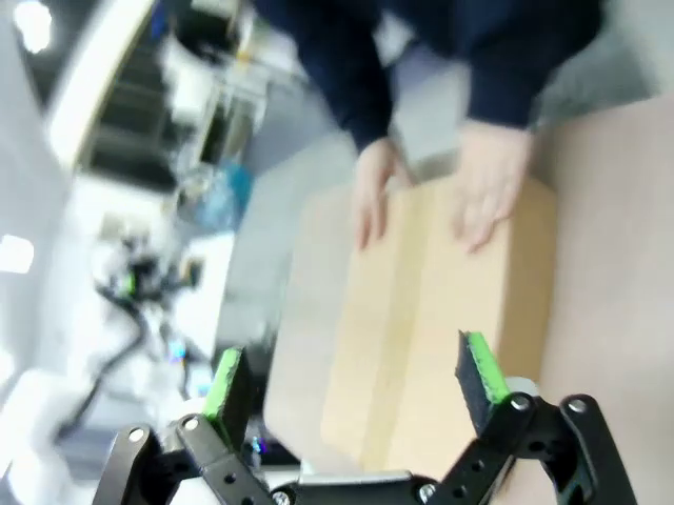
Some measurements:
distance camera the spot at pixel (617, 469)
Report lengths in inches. 2.5 in
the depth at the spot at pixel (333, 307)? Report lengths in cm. 86.0 cm
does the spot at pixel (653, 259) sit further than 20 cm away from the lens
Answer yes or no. yes
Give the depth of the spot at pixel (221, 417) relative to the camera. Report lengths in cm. 10.8 cm
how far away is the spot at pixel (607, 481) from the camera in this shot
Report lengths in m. 0.060 m
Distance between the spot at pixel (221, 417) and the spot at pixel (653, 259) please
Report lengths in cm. 36.9 cm
